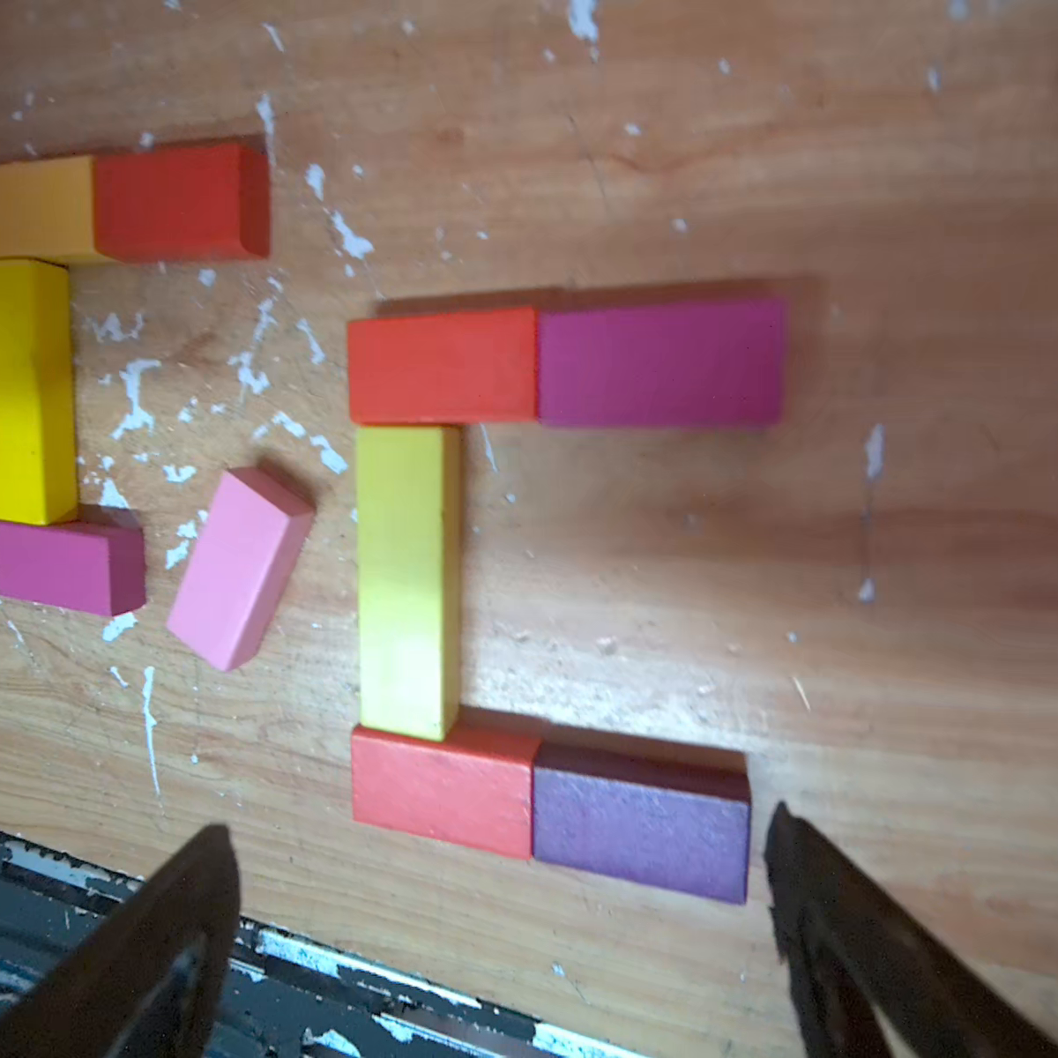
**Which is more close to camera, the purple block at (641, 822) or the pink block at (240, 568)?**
the purple block

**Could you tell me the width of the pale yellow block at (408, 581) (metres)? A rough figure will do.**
0.03 m

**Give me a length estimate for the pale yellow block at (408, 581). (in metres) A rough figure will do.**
0.09 m

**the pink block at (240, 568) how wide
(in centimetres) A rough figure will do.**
3 cm

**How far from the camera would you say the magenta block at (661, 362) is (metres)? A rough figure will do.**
0.15 m

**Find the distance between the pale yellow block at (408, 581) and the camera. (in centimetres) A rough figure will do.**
18 cm

